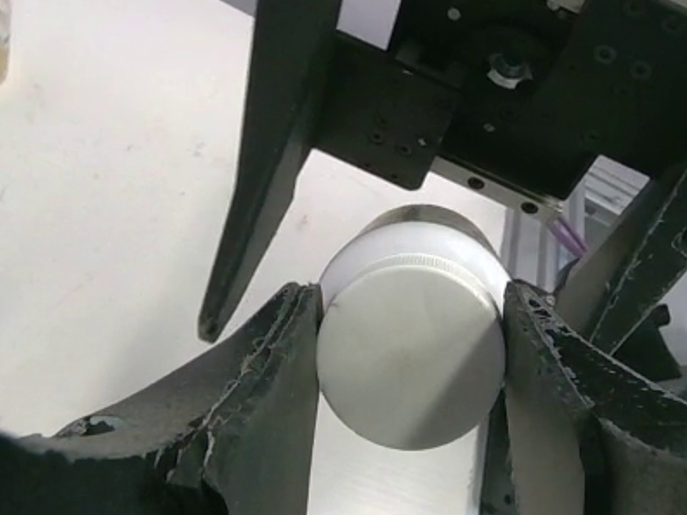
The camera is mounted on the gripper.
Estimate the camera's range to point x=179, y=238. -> 47.2 cm
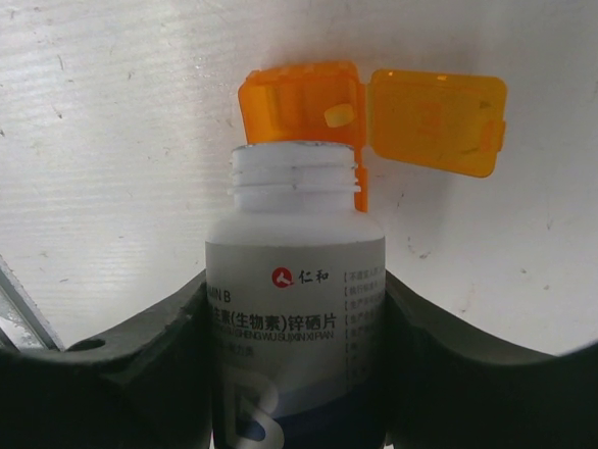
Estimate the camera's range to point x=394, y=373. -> 9.9 cm
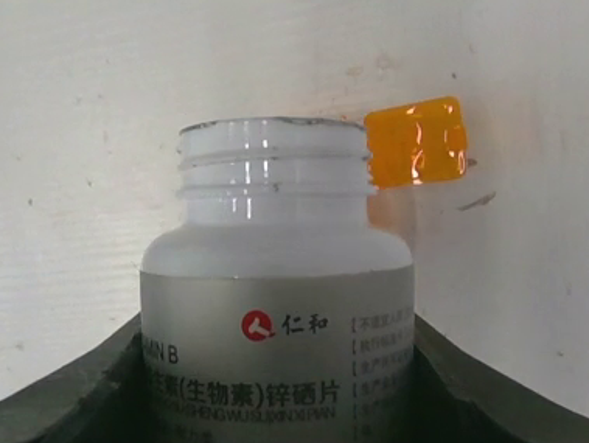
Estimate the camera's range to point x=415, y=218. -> 25.0 cm
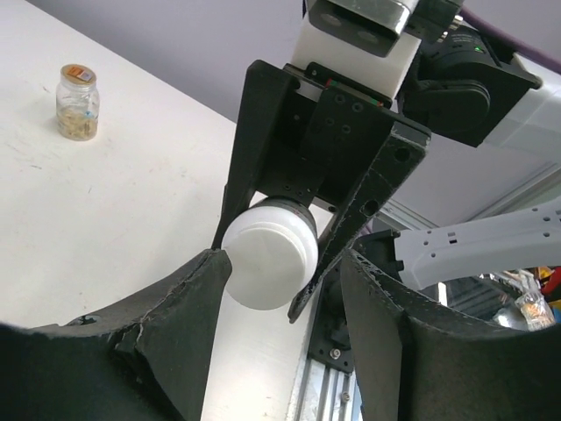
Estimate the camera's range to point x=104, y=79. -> 57.4 cm
